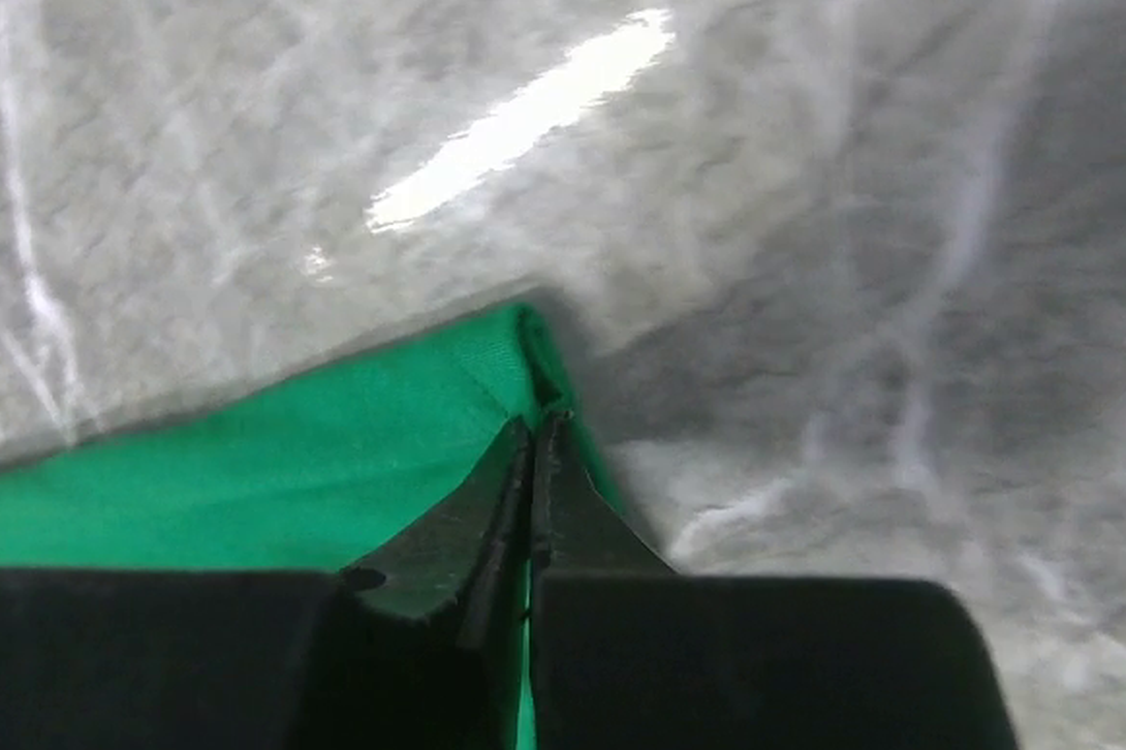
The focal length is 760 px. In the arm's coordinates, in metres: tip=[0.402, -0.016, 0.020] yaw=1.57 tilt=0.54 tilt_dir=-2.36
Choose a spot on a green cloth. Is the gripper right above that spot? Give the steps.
Green cloth: at (301, 475)
Spot straight below the gripper: (551, 421)
Offset right in the picture ≈ -0.067 m
Offset up in the picture ≈ -0.032 m
Picture right, in the arm's axes = (cos(yaw), sin(yaw)) = (cos(1.57), sin(1.57)) = (0.001, 1.000)
Picture up, in the arm's axes = (-sin(yaw), cos(yaw)) = (-1.000, 0.001)
Move = offset right × picture right + offset up × picture up = -0.067 × (0.001, 1.000) + (-0.032) × (-1.000, 0.001) = (0.032, -0.067) m
Target = tip + move = (0.402, -0.016) + (0.032, -0.067) = (0.434, -0.083) m
Length of the move = √(0.032² + (-0.067)²) = 0.074 m
Lined up (within 0.02 m)? 0.074 ≥ 0.02, so no
